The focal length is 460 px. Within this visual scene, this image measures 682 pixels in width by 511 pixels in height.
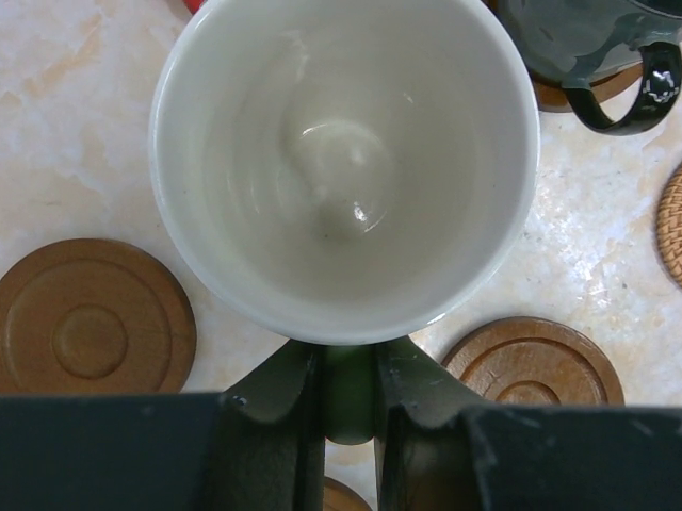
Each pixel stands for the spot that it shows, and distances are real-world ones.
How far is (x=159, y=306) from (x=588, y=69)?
0.811ft

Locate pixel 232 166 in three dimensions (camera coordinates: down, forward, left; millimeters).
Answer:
(-22, 117, 27)

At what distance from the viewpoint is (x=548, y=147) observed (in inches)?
10.05

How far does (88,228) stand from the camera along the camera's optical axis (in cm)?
25.3

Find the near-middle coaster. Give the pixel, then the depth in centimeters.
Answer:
[532,362], 25.1 centimeters

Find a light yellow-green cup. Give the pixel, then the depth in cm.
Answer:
[345, 160], 13.3 cm

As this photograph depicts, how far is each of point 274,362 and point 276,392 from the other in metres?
0.017

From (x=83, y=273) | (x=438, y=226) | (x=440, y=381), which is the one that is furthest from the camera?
(x=83, y=273)

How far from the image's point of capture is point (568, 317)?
258mm

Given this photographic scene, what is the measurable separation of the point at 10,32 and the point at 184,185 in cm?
23.3

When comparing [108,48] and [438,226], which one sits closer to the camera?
[438,226]

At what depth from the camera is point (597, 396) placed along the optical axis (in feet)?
0.828

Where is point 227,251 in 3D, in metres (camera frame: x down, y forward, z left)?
(-0.001, 0.107, 0.026)

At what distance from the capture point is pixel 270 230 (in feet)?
0.412

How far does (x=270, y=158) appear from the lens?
0.127m

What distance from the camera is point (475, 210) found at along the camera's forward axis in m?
0.106

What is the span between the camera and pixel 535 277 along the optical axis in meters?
0.257

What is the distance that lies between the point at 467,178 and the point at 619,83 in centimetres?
19.5

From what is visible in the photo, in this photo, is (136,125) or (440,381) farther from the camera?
(136,125)
